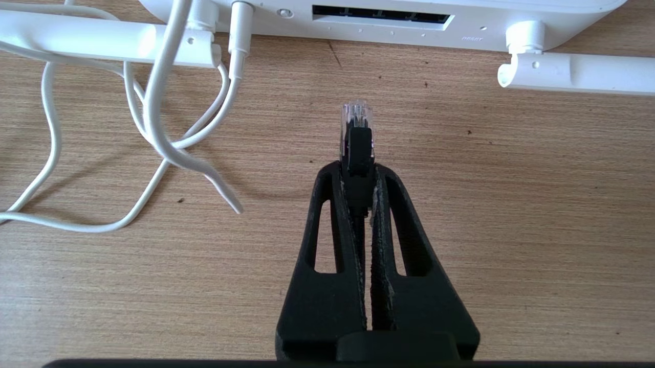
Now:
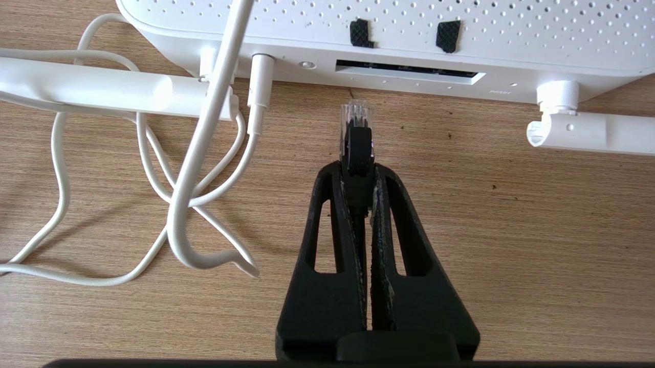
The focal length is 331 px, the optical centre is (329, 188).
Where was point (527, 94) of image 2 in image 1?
[498, 39]
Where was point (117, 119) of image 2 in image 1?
[106, 74]
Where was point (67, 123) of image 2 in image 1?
[57, 78]
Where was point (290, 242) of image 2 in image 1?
[275, 188]
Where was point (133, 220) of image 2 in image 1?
[124, 170]
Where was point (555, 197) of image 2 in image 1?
[528, 141]
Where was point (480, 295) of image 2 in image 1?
[457, 235]
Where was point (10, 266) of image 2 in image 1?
[7, 214]
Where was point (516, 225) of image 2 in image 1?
[491, 168]
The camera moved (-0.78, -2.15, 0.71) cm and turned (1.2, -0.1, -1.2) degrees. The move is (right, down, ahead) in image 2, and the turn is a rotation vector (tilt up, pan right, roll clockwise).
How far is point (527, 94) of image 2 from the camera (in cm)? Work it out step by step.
Match in image 1: (498, 39)
Lens distortion: small
With the camera's turn undone = (498, 39) rotated by (-1.2, 0.1, 1.2) degrees = (500, 51)
Disparity in y = 51 − 94 = -43 px
Pixels from centre = 51 − 188 = -137 px
Depth = (focal length × move down − pixels from centre × move ahead) / disparity = (331 × (-2.15) − (-137) × 0.71) / (-43) = (-711.65 − (-97.27)) / (-43) = -614.38 / (-43) = 14.3 cm
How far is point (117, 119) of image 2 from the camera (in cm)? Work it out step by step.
Match in image 1: (106, 74)
Lens distortion: small
With the camera's turn undone = (106, 74) rotated by (-1.2, 0.1, 1.2) degrees = (111, 77)
Disparity in y = 77 − 119 = -42 px
Pixels from centre = 77 − 188 = -111 px
Depth = (focal length × move down − pixels from centre × move ahead) / disparity = (331 × (-2.15) − (-111) × 0.71) / (-42) = (-711.65 − (-78.81)) / (-42) = -632.84 / (-42) = 15.1 cm
